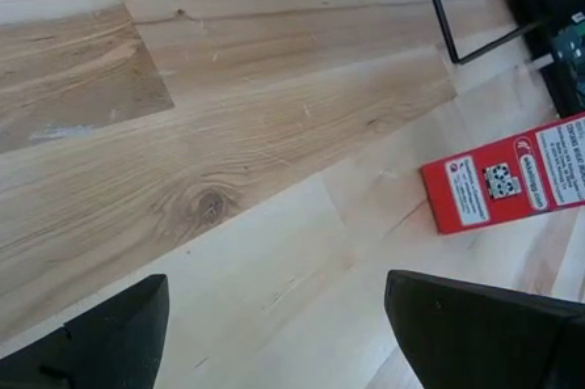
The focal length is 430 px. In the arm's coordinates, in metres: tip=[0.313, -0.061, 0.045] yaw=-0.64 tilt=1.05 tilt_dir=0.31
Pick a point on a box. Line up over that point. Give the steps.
Box: at (576, 163)
Where the gripper would land: (191, 313)
Gap right in the image ~ 0.142 m
Gap up in the image ~ 0.075 m
Image right, in the arm's axes = (cos(yaw), sin(yaw)) = (cos(-0.64), sin(-0.64)) = (0.802, -0.597)
Image up, in the arm's axes = (-sin(yaw), cos(yaw)) = (0.597, 0.802)
Move = gap right * image right + gap up * image up = 0.142 * (0.802, -0.597) + 0.075 * (0.597, 0.802) = (0.159, -0.025) m
New position = tip + move = (0.313, -0.061) + (0.159, -0.025) = (0.472, -0.086) m
Distance to move = sqrt(0.159**2 + (-0.025)**2) = 0.161 m
Lined up before moving (within 0.02 m)? 0.161 >= 0.02, so no
